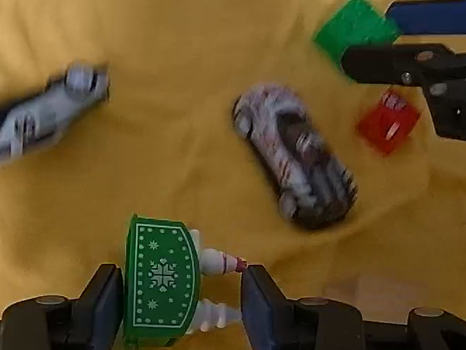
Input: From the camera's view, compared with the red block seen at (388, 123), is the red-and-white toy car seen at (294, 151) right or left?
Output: left
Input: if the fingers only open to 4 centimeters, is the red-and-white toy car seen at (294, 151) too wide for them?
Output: Nope.
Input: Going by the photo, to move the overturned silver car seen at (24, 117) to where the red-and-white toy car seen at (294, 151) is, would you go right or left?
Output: right
